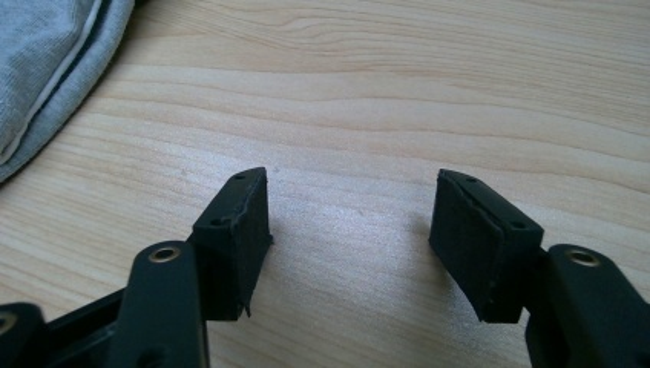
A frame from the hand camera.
Looking through the camera, pixel (173, 75) is about 14.2cm away.
Pixel (601, 201) is at a depth of 11.4cm.
The cloth at (46, 69) has a depth from the camera of 12.4cm.
The camera sees pixel (546, 284) at a depth of 6.3cm.
Of pixel (373, 312) and pixel (259, 19), the more distant from the viewpoint is pixel (259, 19).
Pixel (595, 52) sits 15.2cm from the camera.
Pixel (52, 52) is at a depth of 12.5cm.
